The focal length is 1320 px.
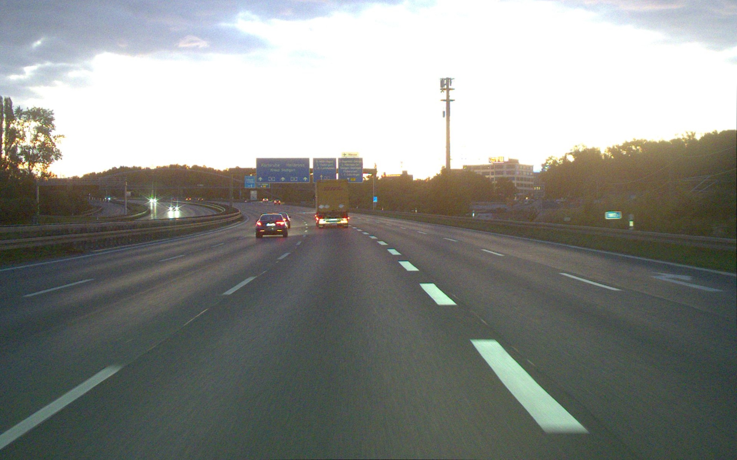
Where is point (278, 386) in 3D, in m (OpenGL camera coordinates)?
(-0.77, -1.41, -11.57)

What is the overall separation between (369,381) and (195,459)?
3972mm

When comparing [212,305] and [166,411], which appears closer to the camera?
[166,411]

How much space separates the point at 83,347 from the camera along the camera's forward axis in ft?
49.8

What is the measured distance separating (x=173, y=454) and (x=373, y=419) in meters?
1.84

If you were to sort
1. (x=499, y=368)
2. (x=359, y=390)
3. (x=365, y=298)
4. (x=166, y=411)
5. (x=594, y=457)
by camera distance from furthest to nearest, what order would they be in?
(x=365, y=298), (x=499, y=368), (x=359, y=390), (x=166, y=411), (x=594, y=457)

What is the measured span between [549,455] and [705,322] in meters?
10.5

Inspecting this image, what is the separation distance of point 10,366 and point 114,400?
2963 mm

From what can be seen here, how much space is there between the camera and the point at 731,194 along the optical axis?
52.3 m

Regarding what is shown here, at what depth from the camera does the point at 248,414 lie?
10.1m

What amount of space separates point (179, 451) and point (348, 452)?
111 centimetres

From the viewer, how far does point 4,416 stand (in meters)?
10.00

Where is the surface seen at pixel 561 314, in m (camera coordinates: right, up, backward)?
(2.90, -1.31, -19.51)

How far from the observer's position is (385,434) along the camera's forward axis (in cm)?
917

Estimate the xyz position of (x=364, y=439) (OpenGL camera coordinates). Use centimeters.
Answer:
(-1, -145, -895)

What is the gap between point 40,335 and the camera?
1662cm

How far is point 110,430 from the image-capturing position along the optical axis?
9.34m

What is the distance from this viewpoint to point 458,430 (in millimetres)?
9296

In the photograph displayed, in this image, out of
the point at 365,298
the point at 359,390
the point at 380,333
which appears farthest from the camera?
the point at 365,298

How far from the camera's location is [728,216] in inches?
1961

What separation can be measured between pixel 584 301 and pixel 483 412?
40.8 ft

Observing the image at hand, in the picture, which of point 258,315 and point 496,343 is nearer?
point 496,343
